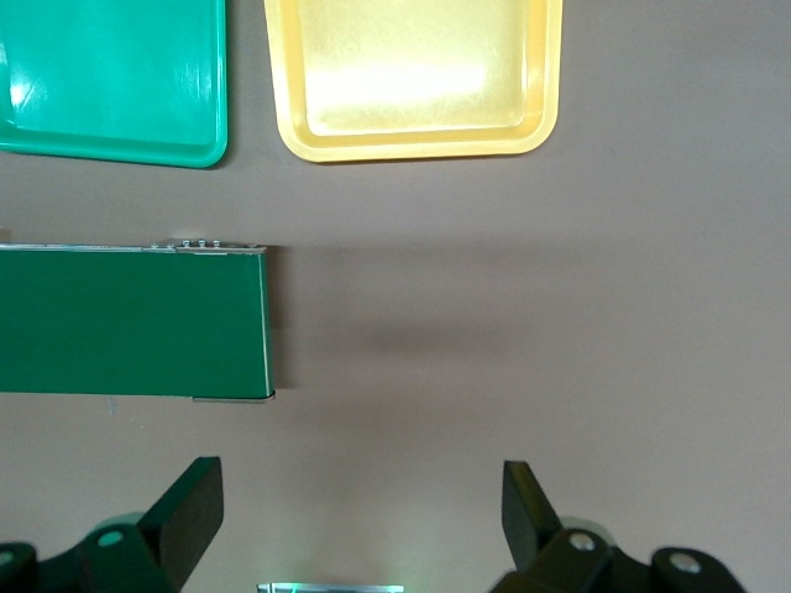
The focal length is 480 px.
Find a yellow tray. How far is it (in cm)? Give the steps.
Location: (380, 79)
Edges: (273, 80), (558, 80)
Apparent size = 558 - 273 = 285 px
Real size ≈ 26.4 cm
Depth = focal length * real size / apparent size = 480 * 26.4 / 285 = 44.5 cm
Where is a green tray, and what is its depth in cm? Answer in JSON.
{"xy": [108, 79], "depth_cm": 46.7}
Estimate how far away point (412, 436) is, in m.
0.57
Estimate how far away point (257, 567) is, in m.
0.63
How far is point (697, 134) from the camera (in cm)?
47.4
